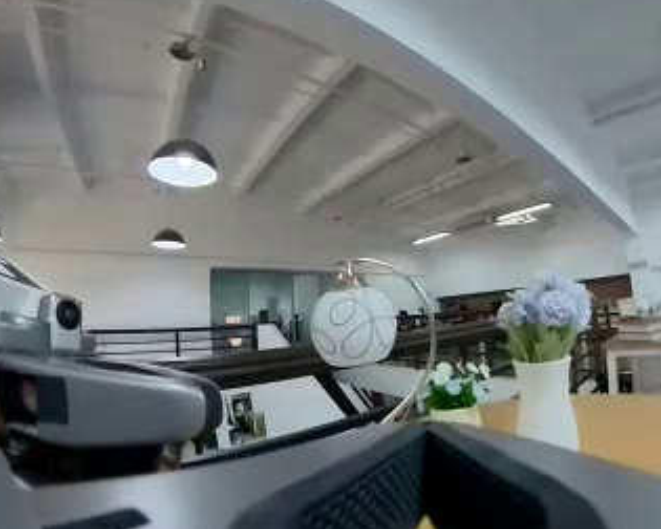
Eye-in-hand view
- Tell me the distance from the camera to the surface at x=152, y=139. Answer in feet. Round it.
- 13 ft
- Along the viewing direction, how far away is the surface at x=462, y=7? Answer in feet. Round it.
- 5 ft
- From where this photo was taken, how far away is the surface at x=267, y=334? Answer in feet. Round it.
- 19 ft
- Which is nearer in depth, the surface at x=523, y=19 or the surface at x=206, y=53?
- the surface at x=523, y=19
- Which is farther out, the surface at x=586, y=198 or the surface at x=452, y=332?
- the surface at x=586, y=198
